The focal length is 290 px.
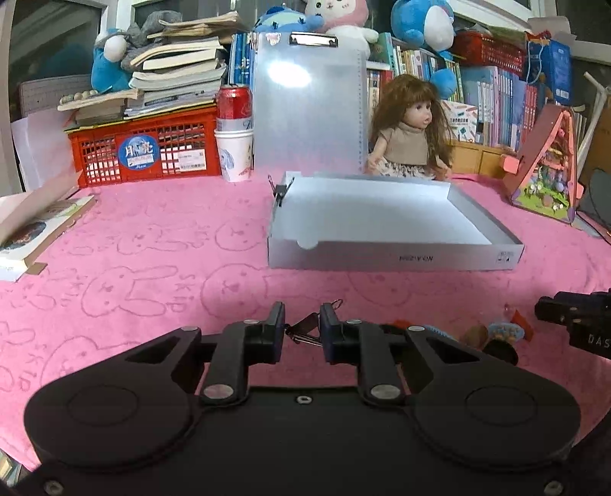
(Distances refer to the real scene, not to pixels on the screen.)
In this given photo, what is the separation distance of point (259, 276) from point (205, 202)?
216mm

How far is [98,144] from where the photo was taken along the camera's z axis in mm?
496

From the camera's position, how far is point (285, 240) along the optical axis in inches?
10.41

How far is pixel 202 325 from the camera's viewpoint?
211 mm

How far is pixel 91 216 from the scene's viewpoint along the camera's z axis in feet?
1.25

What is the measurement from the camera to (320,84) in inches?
19.83

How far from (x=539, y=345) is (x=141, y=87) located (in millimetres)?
727

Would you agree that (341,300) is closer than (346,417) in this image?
No

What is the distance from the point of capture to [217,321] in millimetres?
217

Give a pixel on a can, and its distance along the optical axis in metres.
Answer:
(234, 107), 0.446 metres

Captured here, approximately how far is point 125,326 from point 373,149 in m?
0.52

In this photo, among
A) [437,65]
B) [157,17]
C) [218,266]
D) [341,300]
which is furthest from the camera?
[437,65]

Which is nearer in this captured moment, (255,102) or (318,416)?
(318,416)

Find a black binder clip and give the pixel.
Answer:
(305,327)

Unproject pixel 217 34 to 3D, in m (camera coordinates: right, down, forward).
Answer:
(-0.173, -0.411, 0.440)

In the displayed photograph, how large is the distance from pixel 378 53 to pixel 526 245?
1.727ft

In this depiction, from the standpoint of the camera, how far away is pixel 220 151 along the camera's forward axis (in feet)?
1.64

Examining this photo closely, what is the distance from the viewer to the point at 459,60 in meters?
0.60

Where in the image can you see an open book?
[34,232]

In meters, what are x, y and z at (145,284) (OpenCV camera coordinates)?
(-0.157, 0.044, 0.249)

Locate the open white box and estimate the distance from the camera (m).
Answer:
[393, 259], 0.273 m

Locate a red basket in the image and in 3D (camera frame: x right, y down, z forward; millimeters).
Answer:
(145, 148), at (-340, -196, 520)
